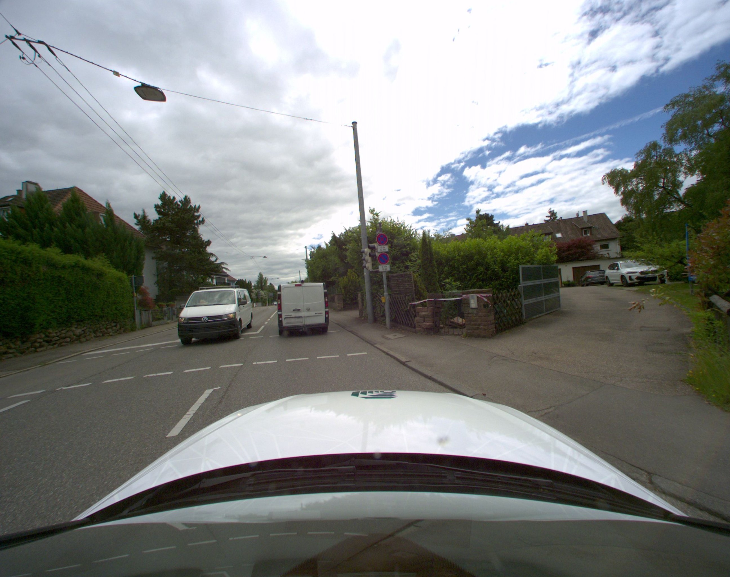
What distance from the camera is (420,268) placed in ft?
39.7

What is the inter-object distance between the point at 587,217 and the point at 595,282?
26.7 metres

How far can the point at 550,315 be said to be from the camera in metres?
9.15

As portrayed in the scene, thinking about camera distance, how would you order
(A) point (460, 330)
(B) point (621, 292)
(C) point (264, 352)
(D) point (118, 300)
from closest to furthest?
(C) point (264, 352) < (A) point (460, 330) < (B) point (621, 292) < (D) point (118, 300)

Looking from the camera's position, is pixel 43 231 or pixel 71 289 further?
pixel 43 231

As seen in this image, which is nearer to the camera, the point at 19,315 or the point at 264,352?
the point at 264,352

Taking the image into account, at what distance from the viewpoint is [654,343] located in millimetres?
5083

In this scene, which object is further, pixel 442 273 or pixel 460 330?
pixel 442 273

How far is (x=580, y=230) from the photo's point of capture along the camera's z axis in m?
43.2

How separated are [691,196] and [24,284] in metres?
37.9

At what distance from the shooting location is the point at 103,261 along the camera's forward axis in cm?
1502

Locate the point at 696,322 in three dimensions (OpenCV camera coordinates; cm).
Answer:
(435, 47, 364)

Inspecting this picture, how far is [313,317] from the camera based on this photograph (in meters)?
9.58

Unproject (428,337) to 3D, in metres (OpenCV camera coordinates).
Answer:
(1.62, 1.39, 7.55)

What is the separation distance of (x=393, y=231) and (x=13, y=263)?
13217 mm

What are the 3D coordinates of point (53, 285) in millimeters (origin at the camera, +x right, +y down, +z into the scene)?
(-12298, -57, 10626)

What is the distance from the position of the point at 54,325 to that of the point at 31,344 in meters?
1.07

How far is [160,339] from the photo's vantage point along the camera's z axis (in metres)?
11.7

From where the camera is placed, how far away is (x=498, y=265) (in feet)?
33.3

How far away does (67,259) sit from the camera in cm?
1115

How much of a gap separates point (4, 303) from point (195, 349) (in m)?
6.72

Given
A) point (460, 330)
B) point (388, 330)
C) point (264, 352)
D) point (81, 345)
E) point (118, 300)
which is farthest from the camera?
point (118, 300)

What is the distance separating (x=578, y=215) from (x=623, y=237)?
7.12 m
